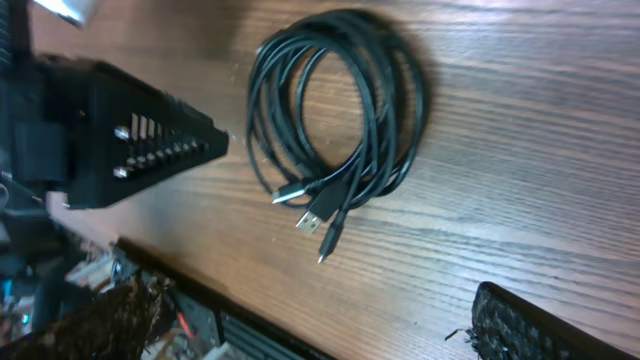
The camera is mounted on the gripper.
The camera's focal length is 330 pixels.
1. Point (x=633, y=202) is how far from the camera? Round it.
roughly 6 in
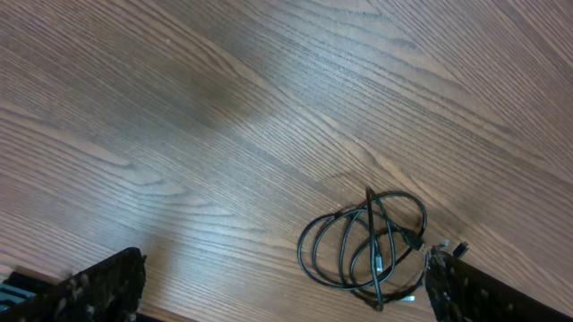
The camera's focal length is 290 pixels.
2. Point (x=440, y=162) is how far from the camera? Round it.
roughly 15 in
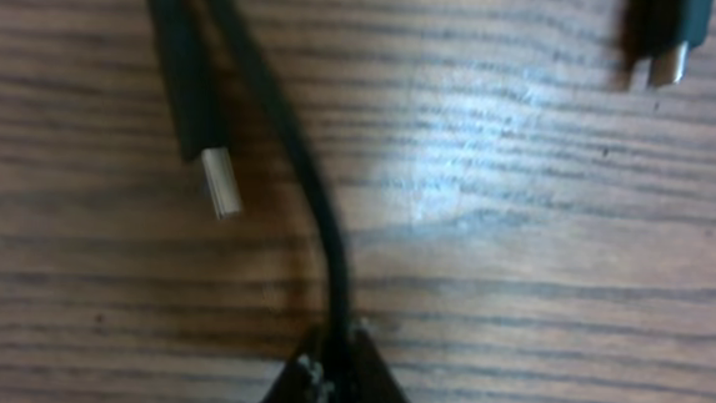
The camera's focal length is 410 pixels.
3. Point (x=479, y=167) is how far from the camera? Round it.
roughly 4 in
